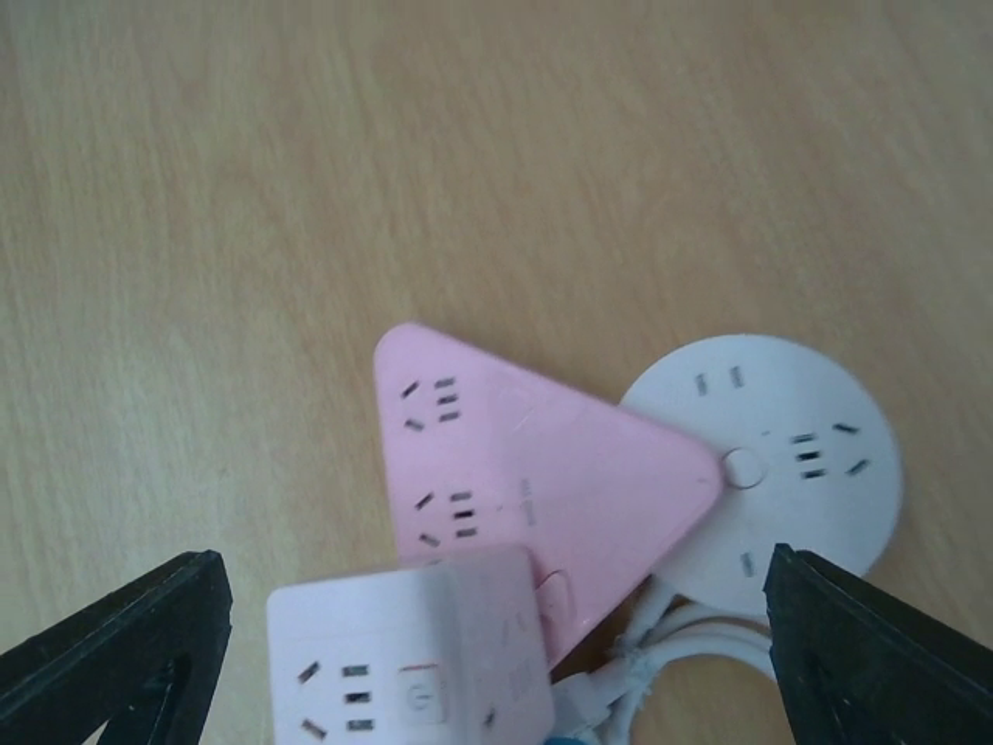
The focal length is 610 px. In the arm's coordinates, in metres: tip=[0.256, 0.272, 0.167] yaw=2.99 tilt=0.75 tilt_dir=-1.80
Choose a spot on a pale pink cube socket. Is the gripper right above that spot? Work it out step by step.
Pale pink cube socket: at (411, 669)
Where the gripper would land: (479, 572)
Gap right in the image ≈ -0.017 m
Gap up in the image ≈ -0.023 m
Image right, in the arm's axes = (cos(yaw), sin(yaw)) = (cos(2.99), sin(2.99)) = (-0.989, 0.151)
Image up, in the arm's axes = (-sin(yaw), cos(yaw)) = (-0.151, -0.989)
Move = gap right · image right + gap up · image up = -0.017 · (-0.989, 0.151) + (-0.023) · (-0.151, -0.989) = (0.020, 0.020) m
Goal = tip + move = (0.256, 0.272) + (0.020, 0.020) = (0.276, 0.292) m
Length of the move = √(0.020² + 0.020²) = 0.028 m
Lined up (within 0.02 m)? 0.028 ≥ 0.02, so no
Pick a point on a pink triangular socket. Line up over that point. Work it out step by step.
Pink triangular socket: at (528, 474)
Where the gripper would land: (479, 572)
Gap right in the image ≈ 0.018 m
Gap up in the image ≈ 0.031 m
Image right, in the arm's axes = (cos(yaw), sin(yaw)) = (cos(2.99), sin(2.99)) = (-0.989, 0.151)
Image up, in the arm's axes = (-sin(yaw), cos(yaw)) = (-0.151, -0.989)
Move = gap right · image right + gap up · image up = 0.018 · (-0.989, 0.151) + 0.031 · (-0.151, -0.989) = (-0.022, -0.028) m
Goal = tip + move = (0.256, 0.272) + (-0.022, -0.028) = (0.234, 0.244) m
Length of the move = √((-0.022)² + (-0.028)²) = 0.036 m
Lined up already (within 0.02 m)? 0.036 ≥ 0.02, so no
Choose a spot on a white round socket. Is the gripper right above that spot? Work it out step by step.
White round socket: at (776, 457)
Where the gripper would land: (479, 572)
Gap right in the image ≈ 0.107 m
Gap up in the image ≈ 0.038 m
Image right, in the arm's axes = (cos(yaw), sin(yaw)) = (cos(2.99), sin(2.99)) = (-0.989, 0.151)
Image up, in the arm's axes = (-sin(yaw), cos(yaw)) = (-0.151, -0.989)
Move = gap right · image right + gap up · image up = 0.107 · (-0.989, 0.151) + 0.038 · (-0.151, -0.989) = (-0.112, -0.021) m
Goal = tip + move = (0.256, 0.272) + (-0.112, -0.021) = (0.144, 0.251) m
Length of the move = √((-0.112)² + (-0.021)²) = 0.114 m
Lined up (within 0.02 m)? 0.114 ≥ 0.02, so no
